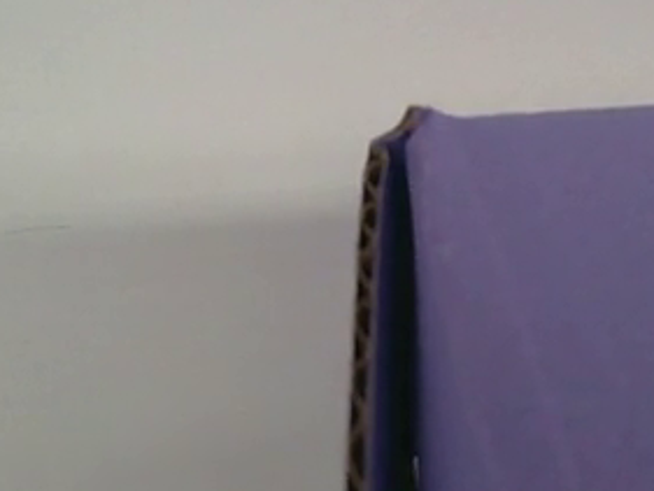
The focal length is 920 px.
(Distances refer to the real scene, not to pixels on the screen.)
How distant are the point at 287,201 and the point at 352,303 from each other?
45 mm

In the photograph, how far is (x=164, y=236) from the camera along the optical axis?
0.29 metres

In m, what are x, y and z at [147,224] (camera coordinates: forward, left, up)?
(0.290, 0.055, 0.006)

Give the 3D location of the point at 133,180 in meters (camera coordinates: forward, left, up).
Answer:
(0.302, 0.061, 0.021)

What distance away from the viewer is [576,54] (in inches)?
14.61

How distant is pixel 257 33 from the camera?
1.164ft

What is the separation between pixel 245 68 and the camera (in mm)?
342

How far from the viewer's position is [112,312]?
269mm

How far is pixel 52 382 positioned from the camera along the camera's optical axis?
0.25 metres

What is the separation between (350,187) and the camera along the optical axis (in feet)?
1.02

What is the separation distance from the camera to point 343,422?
0.830 ft

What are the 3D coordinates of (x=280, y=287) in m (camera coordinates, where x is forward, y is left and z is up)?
(0.281, 0.014, -0.013)

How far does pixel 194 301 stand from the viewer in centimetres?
27.4
